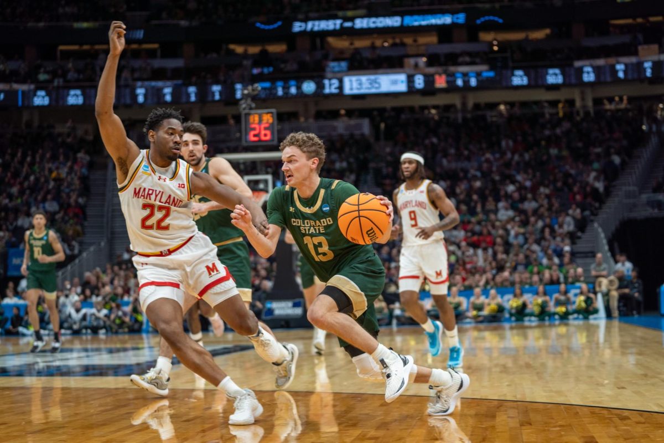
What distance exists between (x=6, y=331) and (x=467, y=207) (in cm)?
1487

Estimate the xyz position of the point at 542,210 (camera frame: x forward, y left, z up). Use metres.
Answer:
(23.27, -6.85, 0.35)

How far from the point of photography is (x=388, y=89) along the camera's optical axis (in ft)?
98.0

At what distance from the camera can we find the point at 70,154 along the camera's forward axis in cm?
3084

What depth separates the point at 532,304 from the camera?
1767 cm

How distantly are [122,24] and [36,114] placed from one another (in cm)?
3213

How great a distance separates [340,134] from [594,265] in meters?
14.4

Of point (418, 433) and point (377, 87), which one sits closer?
point (418, 433)

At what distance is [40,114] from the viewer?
34.6 metres

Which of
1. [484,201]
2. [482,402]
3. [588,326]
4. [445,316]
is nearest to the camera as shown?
[482,402]

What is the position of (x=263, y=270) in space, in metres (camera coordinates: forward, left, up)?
(19.92, 1.90, -1.37)

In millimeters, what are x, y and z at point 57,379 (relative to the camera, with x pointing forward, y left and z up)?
(8109, 3111, -1793)

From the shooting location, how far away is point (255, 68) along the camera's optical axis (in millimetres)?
31547

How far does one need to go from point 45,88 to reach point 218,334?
25662mm

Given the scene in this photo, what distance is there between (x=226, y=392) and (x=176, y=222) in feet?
4.41

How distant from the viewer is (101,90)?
4.88 meters

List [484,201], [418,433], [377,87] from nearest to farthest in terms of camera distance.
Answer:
1. [418,433]
2. [484,201]
3. [377,87]

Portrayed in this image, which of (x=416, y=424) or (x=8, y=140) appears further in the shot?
(x=8, y=140)

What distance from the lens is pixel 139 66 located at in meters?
33.2

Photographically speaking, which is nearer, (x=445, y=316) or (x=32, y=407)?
(x=32, y=407)

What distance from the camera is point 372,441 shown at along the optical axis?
4.45 meters

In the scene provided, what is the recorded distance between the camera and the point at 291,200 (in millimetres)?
5422

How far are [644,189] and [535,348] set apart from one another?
18131 millimetres
